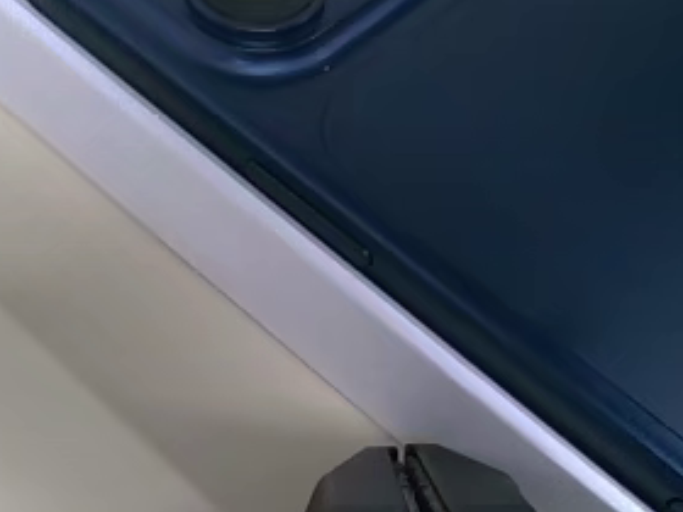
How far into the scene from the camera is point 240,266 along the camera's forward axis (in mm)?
108

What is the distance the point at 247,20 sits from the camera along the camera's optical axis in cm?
10.6

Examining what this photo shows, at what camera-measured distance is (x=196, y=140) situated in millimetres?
104

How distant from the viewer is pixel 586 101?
0.360ft

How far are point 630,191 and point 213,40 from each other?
0.154 feet

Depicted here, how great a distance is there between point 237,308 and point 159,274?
0.034 ft

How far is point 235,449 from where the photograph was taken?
0.10 m

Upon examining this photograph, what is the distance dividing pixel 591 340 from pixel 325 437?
0.03m

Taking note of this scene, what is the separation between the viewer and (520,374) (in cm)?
9.0

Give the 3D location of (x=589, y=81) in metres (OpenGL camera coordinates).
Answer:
(0.028, 0.019, -0.112)

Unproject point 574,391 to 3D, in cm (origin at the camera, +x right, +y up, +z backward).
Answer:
(2.2, -1.3, -8.9)

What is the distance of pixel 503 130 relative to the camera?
4.14 inches

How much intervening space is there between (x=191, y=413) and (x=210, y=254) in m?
0.02

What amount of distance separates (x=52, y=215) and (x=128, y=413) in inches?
1.10

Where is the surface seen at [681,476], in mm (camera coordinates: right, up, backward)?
(31, -20, -85)

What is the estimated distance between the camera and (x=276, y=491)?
0.335 ft

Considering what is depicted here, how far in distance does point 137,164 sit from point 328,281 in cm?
2.8

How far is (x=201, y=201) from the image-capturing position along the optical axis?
0.345ft
